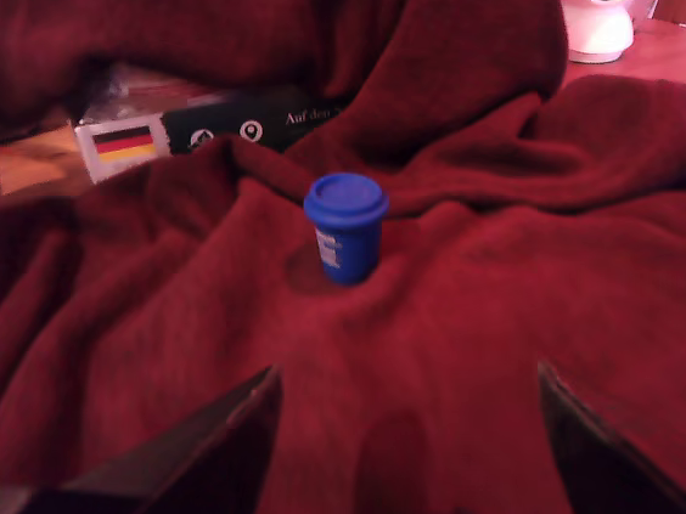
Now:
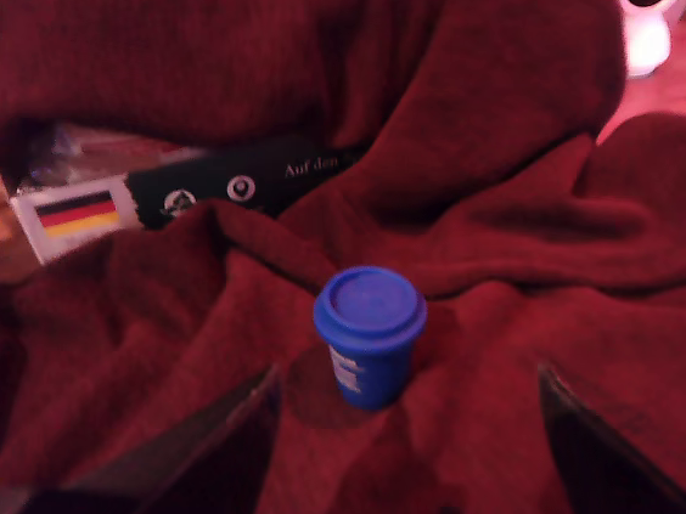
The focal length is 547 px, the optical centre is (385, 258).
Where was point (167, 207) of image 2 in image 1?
[192, 143]
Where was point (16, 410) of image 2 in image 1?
[78, 280]
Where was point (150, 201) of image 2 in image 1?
[179, 135]
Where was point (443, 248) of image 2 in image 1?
[414, 180]
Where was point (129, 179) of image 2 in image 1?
[164, 117]
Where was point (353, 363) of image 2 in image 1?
[333, 241]
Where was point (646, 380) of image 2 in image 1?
[563, 266]
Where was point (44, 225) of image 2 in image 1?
[98, 151]
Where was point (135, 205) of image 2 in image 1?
[168, 140]
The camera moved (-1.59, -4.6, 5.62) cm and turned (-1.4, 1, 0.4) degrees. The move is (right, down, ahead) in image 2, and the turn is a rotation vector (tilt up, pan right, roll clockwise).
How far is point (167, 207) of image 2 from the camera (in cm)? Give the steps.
Match in image 1: (192, 143)
Lens distortion: small
With the camera's turn undone = (192, 143) rotated by (1.4, -1, -0.4) degrees = (179, 130)
Shift in y = 130 − 207 = -77 px
Pixels from centre = 130 − 258 = -128 px
Depth = (focal length × move down − pixels from centre × move ahead) ÷ shift = (547 × (-4.6) − (-128) × 5.62) ÷ (-77) = (-2516.2 − (-719.36)) ÷ (-77) = -1796.84 ÷ (-77) = 23.3 cm
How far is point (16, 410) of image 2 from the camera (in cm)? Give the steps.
Match in image 1: (78, 280)
Lens distortion: small
With the camera's turn undone = (78, 280) rotated by (1.4, -1, -0.4) degrees = (66, 269)
Shift in y = 269 − 410 = -141 px
Pixels from centre = 269 − 258 = 11 px
Depth = (focal length × move down − pixels from centre × move ahead) ÷ shift = (547 × (-4.6) − 11 × 5.62) ÷ (-141) = (-2516.2 − 61.82) ÷ (-141) = -2578.02 ÷ (-141) = 18.3 cm
